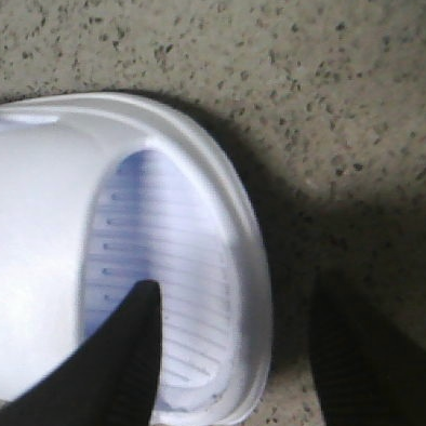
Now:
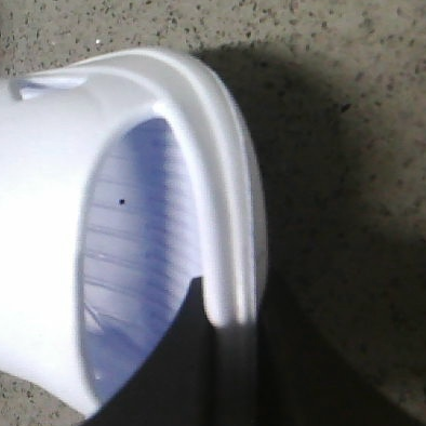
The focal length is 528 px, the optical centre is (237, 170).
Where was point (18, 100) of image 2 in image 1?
moved
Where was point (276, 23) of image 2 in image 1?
out of view
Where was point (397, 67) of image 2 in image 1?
[205, 7]
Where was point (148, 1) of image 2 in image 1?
out of view
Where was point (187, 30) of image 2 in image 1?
out of view
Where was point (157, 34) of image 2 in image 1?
out of view
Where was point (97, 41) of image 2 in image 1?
out of view
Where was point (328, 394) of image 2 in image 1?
on the gripper
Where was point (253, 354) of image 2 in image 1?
on the gripper
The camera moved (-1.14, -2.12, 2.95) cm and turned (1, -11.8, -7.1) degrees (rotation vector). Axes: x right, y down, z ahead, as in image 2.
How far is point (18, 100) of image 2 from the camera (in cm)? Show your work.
Same point in image 1: it moved, so can't triangulate
Depth ≈ 14.0 cm
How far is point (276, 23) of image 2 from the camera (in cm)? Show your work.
Same point in image 1: out of view, so can't triangulate
Depth ≈ 17.0 cm
